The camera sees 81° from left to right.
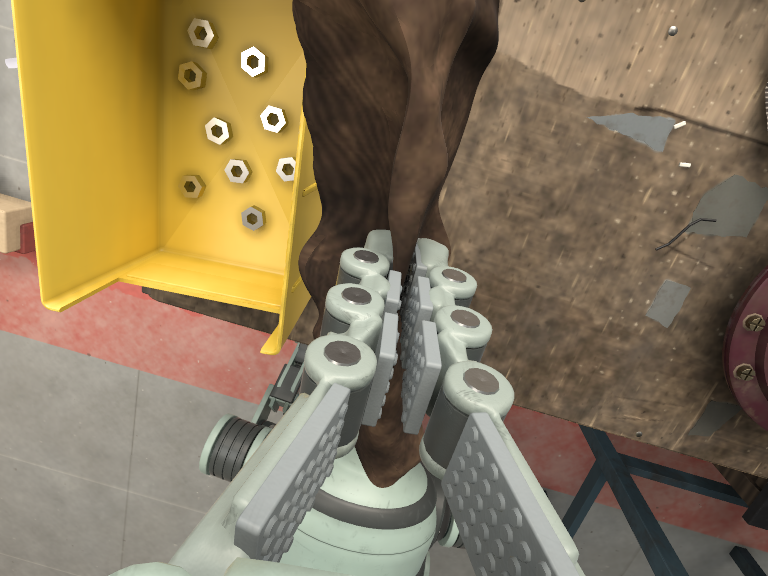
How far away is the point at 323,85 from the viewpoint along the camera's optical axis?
0.507ft

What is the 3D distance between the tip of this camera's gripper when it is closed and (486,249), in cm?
23.0

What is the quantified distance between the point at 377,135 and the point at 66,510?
71.62 inches

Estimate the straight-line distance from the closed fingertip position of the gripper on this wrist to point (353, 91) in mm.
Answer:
67

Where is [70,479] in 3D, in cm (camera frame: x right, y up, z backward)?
(-97.9, -59.8, -139.7)

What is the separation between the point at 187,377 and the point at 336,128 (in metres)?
1.226

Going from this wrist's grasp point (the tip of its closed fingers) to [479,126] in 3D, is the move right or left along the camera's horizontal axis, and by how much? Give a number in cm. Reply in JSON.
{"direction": "right", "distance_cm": 6.5}

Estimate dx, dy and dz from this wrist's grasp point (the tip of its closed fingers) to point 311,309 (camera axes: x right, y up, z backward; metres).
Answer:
(-0.070, -0.020, -0.247)

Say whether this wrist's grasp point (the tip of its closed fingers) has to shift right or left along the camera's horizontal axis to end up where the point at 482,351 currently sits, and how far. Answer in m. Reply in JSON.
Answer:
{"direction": "right", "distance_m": 0.019}

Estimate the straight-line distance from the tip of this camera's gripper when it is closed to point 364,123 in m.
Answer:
0.057

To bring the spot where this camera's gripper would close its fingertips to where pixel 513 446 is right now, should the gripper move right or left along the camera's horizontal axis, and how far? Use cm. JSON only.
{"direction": "right", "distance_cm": 1.8}

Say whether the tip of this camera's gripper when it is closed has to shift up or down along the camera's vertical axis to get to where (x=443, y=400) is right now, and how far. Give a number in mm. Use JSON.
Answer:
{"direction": "down", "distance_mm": 25}

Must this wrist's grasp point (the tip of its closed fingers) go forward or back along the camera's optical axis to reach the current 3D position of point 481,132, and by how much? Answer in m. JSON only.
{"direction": "forward", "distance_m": 0.185}

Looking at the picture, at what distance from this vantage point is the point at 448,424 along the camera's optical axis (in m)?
0.093

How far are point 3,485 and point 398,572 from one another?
152.1 centimetres

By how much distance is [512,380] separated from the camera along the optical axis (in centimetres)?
40.2

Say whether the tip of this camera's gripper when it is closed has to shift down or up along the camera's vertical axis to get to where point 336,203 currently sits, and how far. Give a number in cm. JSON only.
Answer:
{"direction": "up", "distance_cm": 3.2}

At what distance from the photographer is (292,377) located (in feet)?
2.839

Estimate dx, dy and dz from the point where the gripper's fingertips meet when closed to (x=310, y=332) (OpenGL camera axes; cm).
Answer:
(-7.2, -4.1, -25.4)

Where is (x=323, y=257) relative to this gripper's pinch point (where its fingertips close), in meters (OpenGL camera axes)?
(-0.030, 0.011, -0.032)
